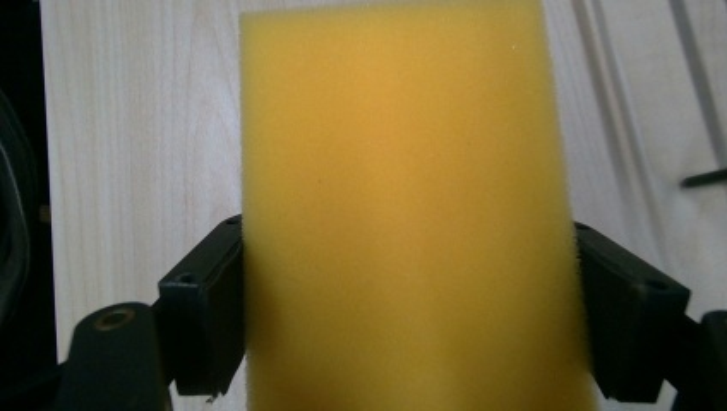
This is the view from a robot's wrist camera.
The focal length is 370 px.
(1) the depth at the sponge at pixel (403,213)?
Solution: 2.6 inches.
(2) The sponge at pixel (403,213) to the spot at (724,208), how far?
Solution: 5.5 inches.
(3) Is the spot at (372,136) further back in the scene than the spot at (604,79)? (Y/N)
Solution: N.
